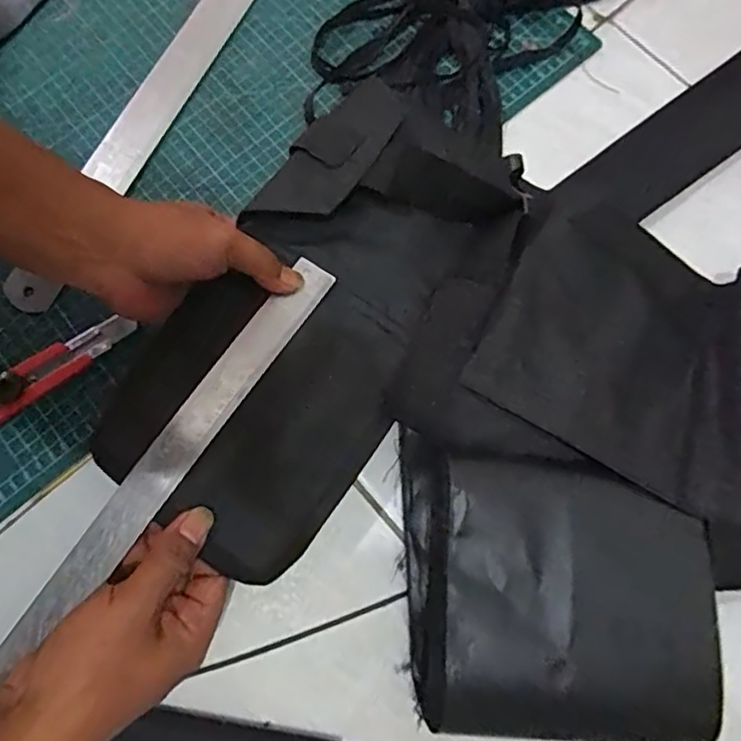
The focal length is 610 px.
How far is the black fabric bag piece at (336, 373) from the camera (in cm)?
38.9
